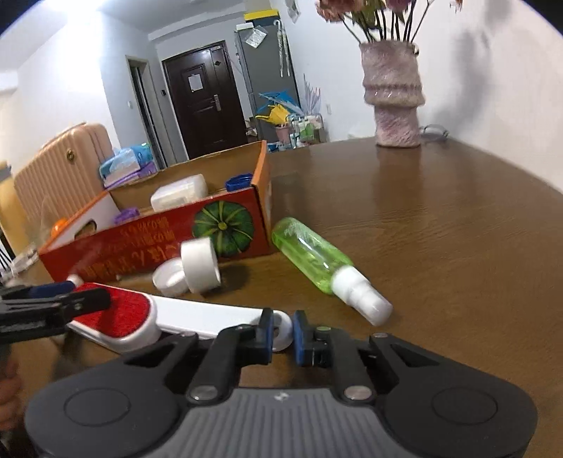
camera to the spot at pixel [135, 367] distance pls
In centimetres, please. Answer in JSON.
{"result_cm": 6.1}
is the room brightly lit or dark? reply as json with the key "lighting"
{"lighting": "bright"}
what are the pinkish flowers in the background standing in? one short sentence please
the flowers are in a vase on the table.
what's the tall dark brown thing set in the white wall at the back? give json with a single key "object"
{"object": "door"}
